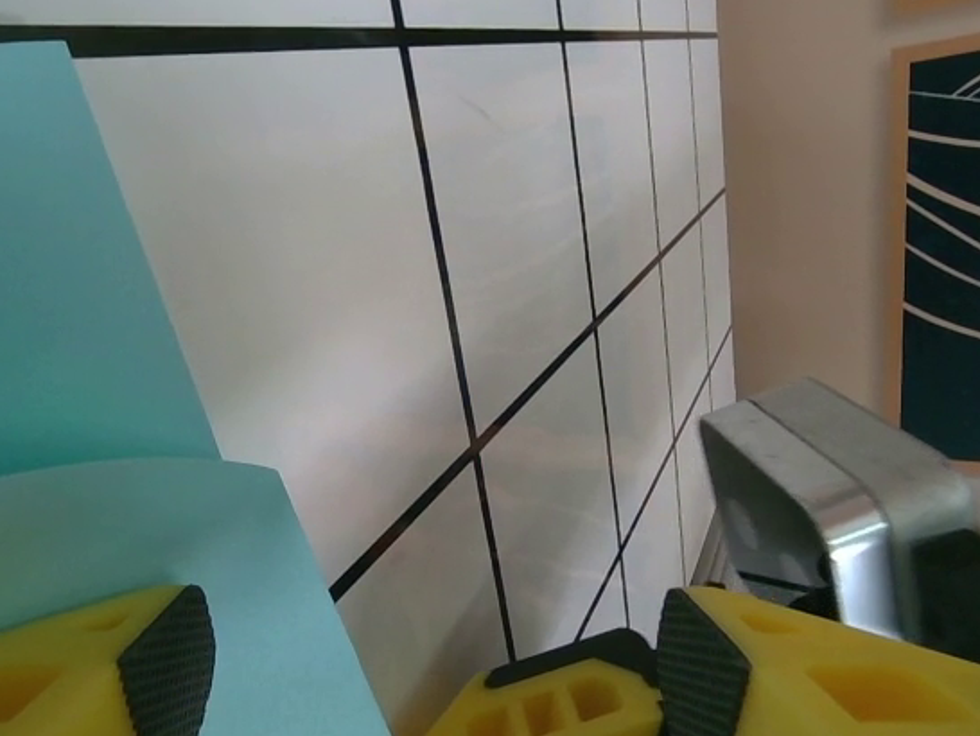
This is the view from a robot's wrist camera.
**Question:** Left or right: where is the paper at x=15, y=338 relative to the jaws?
A. left B. right
**Answer:** A

**Question:** Find the distance between the paper at x=15, y=338 and the camera.
A. 8.1 cm B. 12.3 cm
**Answer:** A

